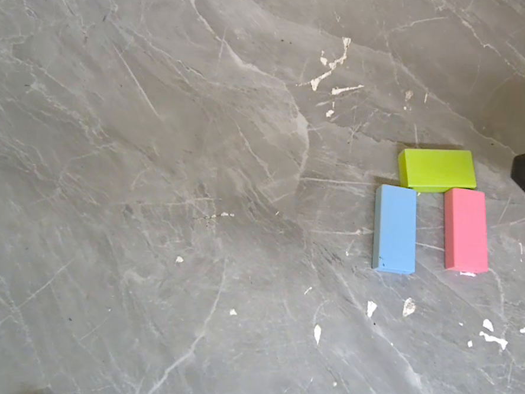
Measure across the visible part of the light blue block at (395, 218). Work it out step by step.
Real span: about 6.1 cm
Opposite edges: (393, 272), (397, 186)
Span in the image = sqrt((397 - 393)^2 + (272 - 186)^2) = 86 px
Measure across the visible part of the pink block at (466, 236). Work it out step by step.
Real span: about 6.1 cm
Opposite edges: (466, 189), (466, 271)
Span in the image = 271 - 189 = 82 px
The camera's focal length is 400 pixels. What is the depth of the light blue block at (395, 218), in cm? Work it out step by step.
Depth = focal length * real span / span in the image = 400 * 6.1 / 86 = 28.4 cm
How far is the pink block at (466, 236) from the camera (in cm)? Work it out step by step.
Depth = focal length * real span / span in the image = 400 * 6.1 / 82 = 29.8 cm
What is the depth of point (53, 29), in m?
0.30
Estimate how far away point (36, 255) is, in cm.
25.5
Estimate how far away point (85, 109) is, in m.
0.29
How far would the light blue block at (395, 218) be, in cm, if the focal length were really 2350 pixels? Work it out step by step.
Depth = focal length * real span / span in the image = 2350 * 6.1 / 86 = 166.7 cm
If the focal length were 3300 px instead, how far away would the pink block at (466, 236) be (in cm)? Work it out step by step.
Depth = focal length * real span / span in the image = 3300 * 6.1 / 82 = 245.5 cm
